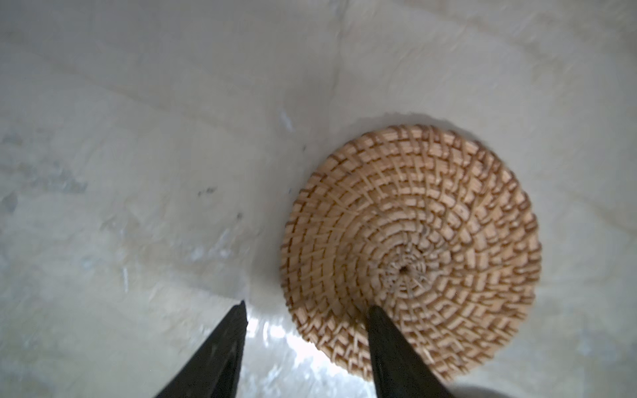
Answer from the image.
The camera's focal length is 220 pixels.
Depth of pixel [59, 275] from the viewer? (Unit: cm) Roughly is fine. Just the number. 11
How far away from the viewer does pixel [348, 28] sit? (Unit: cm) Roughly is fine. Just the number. 9
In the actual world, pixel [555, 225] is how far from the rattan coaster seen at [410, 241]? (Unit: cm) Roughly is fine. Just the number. 6
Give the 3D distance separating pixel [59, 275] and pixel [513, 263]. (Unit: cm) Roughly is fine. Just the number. 21
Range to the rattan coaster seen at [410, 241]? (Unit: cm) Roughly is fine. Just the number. 9
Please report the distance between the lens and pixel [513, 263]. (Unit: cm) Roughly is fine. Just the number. 9
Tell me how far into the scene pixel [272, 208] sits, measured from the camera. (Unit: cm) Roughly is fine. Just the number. 10
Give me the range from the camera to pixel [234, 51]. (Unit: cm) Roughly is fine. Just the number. 9
